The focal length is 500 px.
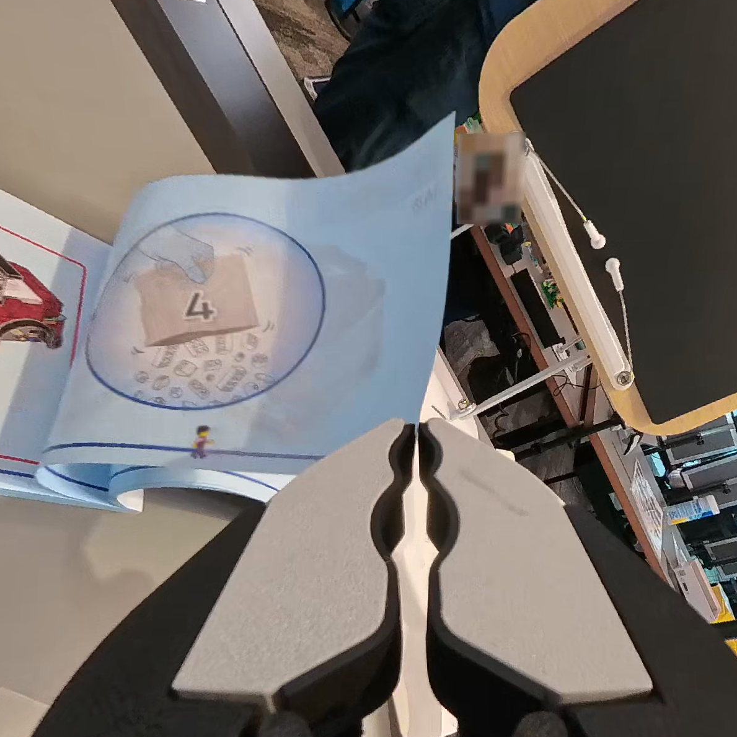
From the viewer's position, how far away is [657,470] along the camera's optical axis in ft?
7.371

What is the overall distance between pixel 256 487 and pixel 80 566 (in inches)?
2.68

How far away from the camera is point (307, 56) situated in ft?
9.707

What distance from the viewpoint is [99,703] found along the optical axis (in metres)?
0.060

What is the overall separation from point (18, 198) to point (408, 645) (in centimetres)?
28.8

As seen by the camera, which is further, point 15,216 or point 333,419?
point 15,216

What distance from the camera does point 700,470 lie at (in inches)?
87.30

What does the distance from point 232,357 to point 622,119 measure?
0.350 metres

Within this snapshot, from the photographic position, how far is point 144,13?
0.383m

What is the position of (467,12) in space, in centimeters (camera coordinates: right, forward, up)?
(18.0, 97.0, 58.8)

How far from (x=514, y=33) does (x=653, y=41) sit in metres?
0.095

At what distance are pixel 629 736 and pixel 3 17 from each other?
1.210 ft

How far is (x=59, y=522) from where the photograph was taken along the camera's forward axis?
0.623ft

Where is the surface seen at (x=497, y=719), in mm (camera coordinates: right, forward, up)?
(18, 60, -49)

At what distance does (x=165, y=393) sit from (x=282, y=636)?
124 millimetres

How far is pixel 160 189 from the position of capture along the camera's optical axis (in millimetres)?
228

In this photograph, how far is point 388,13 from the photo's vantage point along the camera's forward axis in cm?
103.1

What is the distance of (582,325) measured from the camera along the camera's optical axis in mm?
412

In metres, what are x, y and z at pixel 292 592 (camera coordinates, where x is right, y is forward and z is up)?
(-0.012, 0.074, -0.036)
